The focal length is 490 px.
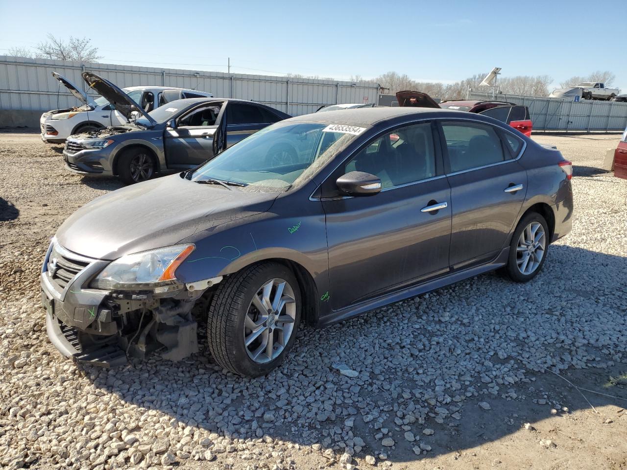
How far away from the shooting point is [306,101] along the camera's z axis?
2825 cm

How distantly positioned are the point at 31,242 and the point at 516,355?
5255 mm

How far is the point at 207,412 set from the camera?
292 centimetres

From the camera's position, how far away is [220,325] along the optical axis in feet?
9.84

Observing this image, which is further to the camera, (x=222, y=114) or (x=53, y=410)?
(x=222, y=114)

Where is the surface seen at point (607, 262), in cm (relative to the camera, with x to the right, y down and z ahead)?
(344, 32, 577)

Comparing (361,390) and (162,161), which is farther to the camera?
(162,161)

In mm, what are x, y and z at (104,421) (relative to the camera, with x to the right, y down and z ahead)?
(-1184, 1056, 2791)

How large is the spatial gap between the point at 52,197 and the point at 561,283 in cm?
767

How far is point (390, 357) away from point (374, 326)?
47 centimetres

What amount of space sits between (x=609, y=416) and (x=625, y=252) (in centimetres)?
386

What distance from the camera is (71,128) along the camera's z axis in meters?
12.9

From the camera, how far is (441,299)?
15.0 feet

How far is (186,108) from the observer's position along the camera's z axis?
9.49 meters

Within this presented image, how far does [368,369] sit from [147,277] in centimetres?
162

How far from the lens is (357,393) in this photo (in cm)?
315

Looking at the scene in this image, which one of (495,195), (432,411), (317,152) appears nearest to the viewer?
(432,411)

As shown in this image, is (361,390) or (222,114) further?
(222,114)

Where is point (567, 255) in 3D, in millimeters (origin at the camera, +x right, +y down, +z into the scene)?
(3076, 246, 5965)

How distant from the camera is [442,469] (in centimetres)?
253

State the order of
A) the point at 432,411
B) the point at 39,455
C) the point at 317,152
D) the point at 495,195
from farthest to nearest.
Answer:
the point at 495,195 → the point at 317,152 → the point at 432,411 → the point at 39,455

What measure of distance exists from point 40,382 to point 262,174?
6.79 ft

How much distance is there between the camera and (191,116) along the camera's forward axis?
9.40 metres
